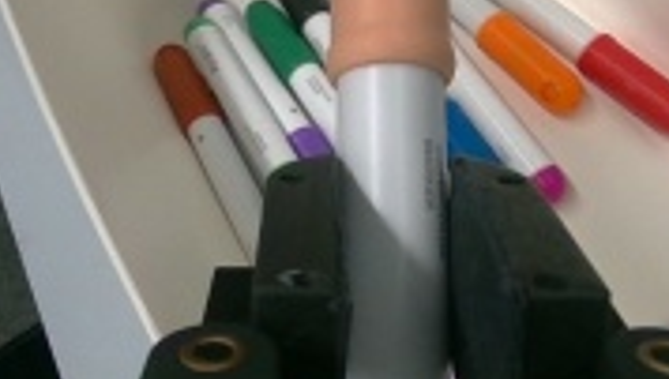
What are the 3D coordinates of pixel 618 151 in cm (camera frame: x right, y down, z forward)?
(10.2, -1.4, 29.7)

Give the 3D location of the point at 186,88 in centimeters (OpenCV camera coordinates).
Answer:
(-5.9, -4.1, 32.5)

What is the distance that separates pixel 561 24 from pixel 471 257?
0.787ft

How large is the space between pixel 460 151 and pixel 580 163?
0.044 m

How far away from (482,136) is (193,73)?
12.0 centimetres

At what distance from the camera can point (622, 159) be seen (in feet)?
0.969

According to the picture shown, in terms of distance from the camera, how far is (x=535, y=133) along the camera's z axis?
0.307m

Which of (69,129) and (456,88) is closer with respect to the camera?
(69,129)

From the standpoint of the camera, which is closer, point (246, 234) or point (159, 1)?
point (246, 234)

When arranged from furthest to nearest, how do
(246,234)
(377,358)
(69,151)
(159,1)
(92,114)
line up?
(159,1) → (246,234) → (92,114) → (69,151) → (377,358)

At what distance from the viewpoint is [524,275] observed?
0.075 m

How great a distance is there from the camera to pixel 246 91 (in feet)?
1.055

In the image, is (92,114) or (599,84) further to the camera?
(599,84)

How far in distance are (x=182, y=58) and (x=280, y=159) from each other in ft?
0.231

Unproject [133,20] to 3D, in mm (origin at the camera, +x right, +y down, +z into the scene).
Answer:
(-82, -69, 328)

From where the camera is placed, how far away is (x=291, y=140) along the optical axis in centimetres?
31.2

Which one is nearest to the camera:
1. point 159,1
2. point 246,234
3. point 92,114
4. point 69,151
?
point 69,151

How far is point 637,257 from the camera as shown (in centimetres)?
28.1

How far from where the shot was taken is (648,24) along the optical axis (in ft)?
0.981

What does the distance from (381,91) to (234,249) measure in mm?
192

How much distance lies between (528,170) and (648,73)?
5.6 cm

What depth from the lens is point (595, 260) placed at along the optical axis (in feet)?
0.933

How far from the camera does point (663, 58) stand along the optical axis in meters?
0.298
